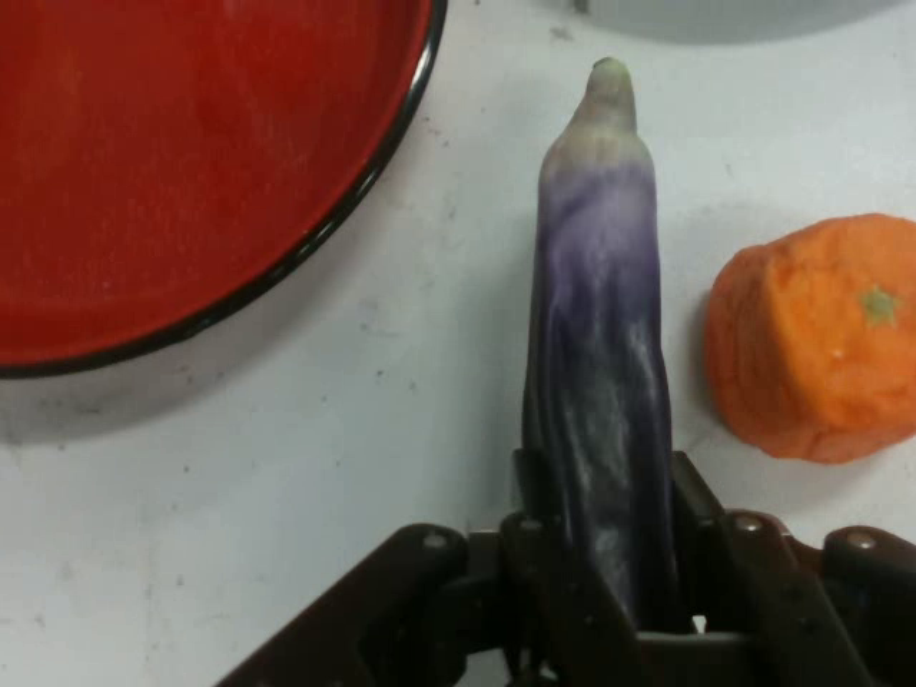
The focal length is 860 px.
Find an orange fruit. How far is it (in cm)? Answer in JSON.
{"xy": [815, 335], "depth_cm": 19.9}
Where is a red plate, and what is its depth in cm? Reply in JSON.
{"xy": [173, 158], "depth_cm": 28.1}
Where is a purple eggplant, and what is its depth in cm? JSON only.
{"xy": [601, 357], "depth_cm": 16.8}
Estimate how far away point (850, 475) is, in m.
0.24
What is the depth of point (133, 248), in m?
0.28
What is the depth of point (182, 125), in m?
0.28
